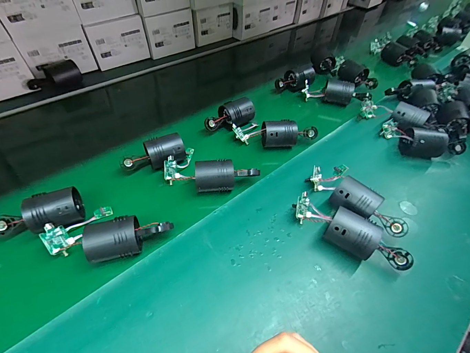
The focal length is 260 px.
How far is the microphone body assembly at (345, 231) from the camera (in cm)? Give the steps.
Endpoints: (296, 202), (410, 268)
Real size ≈ 19.5 cm
Size in pixels = sqrt((410 - 296)^2 + (268 - 202)^2) = 132 px
Distance = focal length * real size / size in pixels = 260 * 19.5 / 132 = 38.4 cm
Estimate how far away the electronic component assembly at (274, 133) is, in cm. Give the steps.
Endpoints: (234, 137), (318, 132)
Real size ≈ 17.4 cm
Size in pixels = sqrt((318 - 234)^2 + (137 - 132)^2) = 84 px
Distance = focal length * real size / size in pixels = 260 * 17.4 / 84 = 53.9 cm
